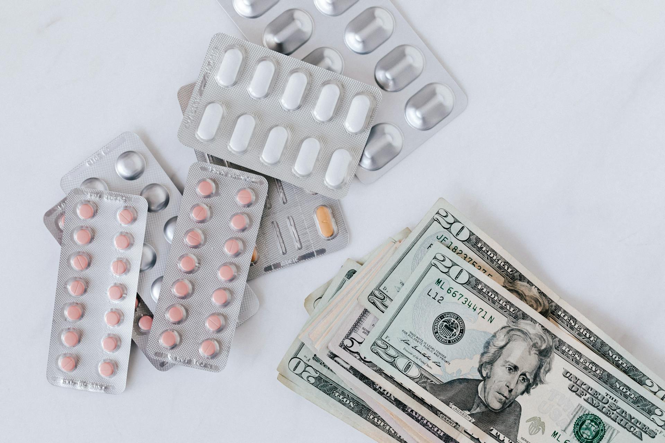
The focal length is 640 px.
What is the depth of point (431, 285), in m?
0.323
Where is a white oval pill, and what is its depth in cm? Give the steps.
Location: (359, 113)
Edge pixels: (351, 133), (366, 94)
Span in the image = √((366 - 351)² + (133 - 94)²) = 42 px
True span ≈ 2.1 cm
Depth = focal length · true span / span in the image = 640 · 2.1 / 42 = 32.0 cm
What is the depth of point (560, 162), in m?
0.341
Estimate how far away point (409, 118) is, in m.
0.336
